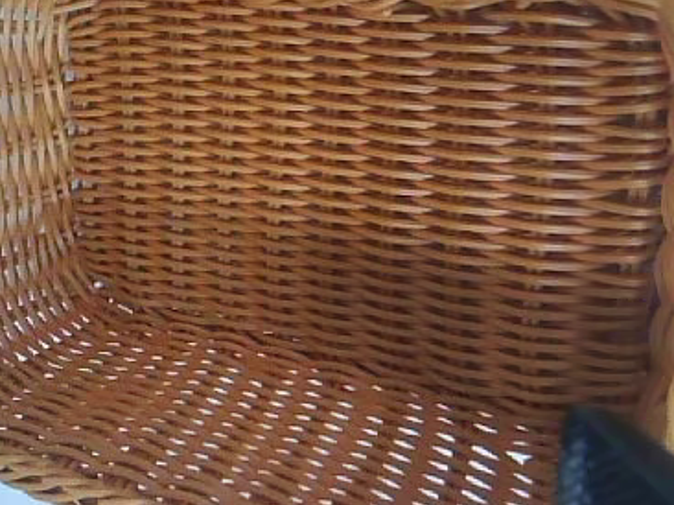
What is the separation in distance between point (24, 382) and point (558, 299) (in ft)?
0.58

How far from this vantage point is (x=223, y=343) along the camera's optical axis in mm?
327

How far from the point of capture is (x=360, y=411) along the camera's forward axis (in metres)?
0.29

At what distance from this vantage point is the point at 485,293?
275 mm

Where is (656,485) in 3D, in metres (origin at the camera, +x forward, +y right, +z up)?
(0.101, 0.032, -0.024)

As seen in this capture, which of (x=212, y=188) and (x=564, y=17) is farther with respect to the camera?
(x=212, y=188)

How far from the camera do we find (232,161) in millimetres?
310

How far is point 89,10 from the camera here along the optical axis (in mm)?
319

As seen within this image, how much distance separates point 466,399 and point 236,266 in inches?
3.48

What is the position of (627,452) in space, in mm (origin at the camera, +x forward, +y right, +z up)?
(108, 32, -22)

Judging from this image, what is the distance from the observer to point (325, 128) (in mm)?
291

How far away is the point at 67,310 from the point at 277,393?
9.5cm

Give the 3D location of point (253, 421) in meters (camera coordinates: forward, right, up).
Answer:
(0.296, -0.026, -0.053)

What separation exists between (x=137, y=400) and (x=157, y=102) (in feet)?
0.33

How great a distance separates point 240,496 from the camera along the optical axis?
26.6 cm

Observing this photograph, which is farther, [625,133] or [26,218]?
[26,218]

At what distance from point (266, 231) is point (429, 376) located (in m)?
0.07

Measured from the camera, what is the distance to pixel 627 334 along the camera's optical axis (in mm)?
261

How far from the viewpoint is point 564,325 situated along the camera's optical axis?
0.27 m

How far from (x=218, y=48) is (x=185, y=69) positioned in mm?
15
